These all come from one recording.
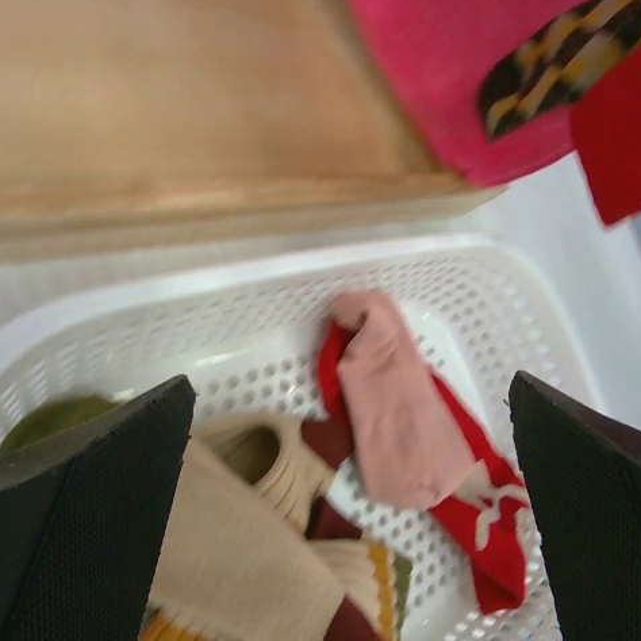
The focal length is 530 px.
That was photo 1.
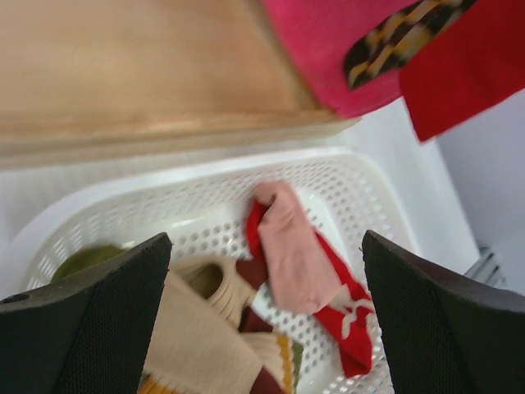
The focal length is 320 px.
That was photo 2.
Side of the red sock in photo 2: right.
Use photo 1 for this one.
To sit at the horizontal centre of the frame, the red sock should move left.
